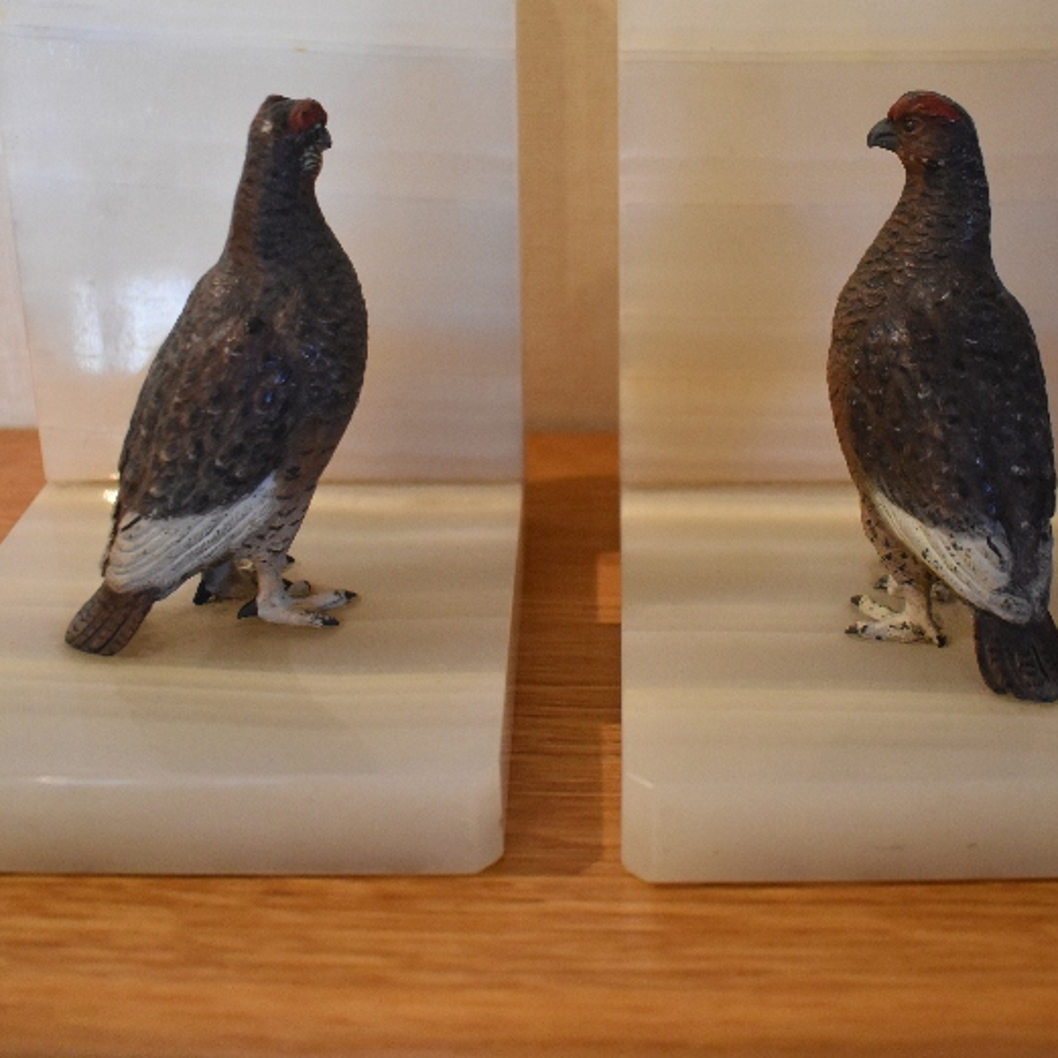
Question: Determine the distance from the polished stone base at x=214, y=709 to the grouse figurine at x=949, y=413. Answer in mm. A rough figure will do. Just the number.
Answer: 127

Question: Compute the depth of the polished stone base at x=214, y=709 in camera coordinates. Answer in mm. A rough figure will do. Just the number.
Answer: 339

Question: Please report the distance between the lens and the grouse figurine at x=949, y=413. Answer in mm. A rough figure will do. Just the number.
Answer: 340

